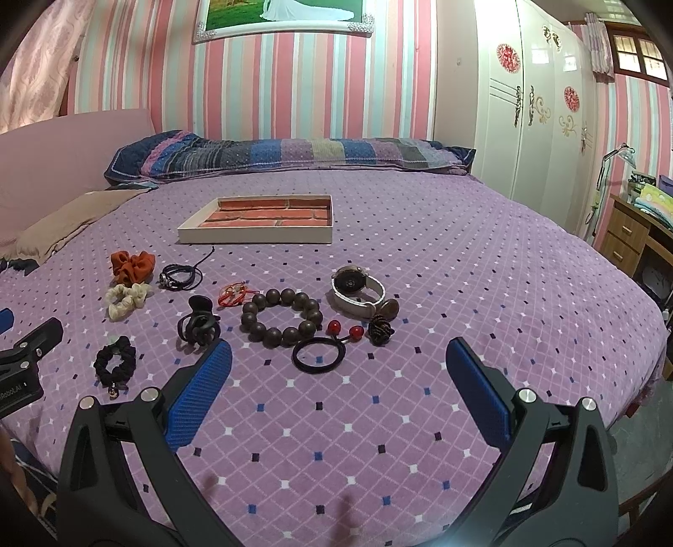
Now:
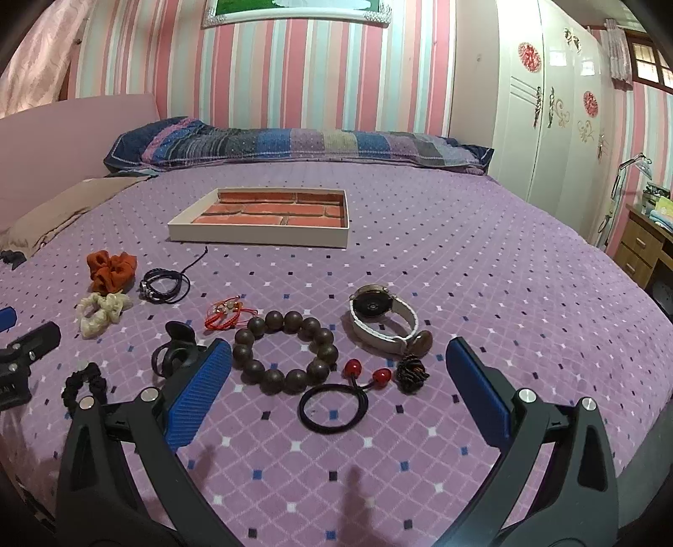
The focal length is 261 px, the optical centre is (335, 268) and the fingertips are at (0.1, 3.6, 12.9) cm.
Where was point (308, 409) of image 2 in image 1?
[299, 356]
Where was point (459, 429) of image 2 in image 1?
[421, 373]
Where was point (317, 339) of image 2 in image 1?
[306, 307]
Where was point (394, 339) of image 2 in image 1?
[365, 304]
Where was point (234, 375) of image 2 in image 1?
[243, 336]
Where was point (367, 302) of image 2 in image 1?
[346, 280]
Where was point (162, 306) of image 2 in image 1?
[180, 292]
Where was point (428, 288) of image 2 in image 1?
[400, 271]
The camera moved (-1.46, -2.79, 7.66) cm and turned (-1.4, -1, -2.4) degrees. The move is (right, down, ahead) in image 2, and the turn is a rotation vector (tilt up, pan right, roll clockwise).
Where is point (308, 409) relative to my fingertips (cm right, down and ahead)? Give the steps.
In image 1: (299, 356)
Lens distortion: too large to triangulate
Estimated depth ≈ 18.3 cm
Right of the camera ≈ -2.2 cm
Down from the camera ≈ 11.2 cm
Offset = (right, down, depth) - fingertips = (-2.2, 11.2, 18.3) - (0.1, 3.6, 12.9) = (-2.3, 7.6, 5.4) cm
Would closing now pinch that exact spot? no
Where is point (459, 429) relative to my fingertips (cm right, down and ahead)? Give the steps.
In image 1: (421, 373)
Lens distortion: too large to triangulate
Estimated depth ≈ 16.9 cm
Right of the camera ≈ 10.4 cm
Down from the camera ≈ 13.5 cm
Offset = (right, down, depth) - fingertips = (10.4, 13.5, 16.9) - (0.1, 3.6, 12.9) = (10.3, 9.9, 4.0) cm
Would closing now pinch that exact spot? no
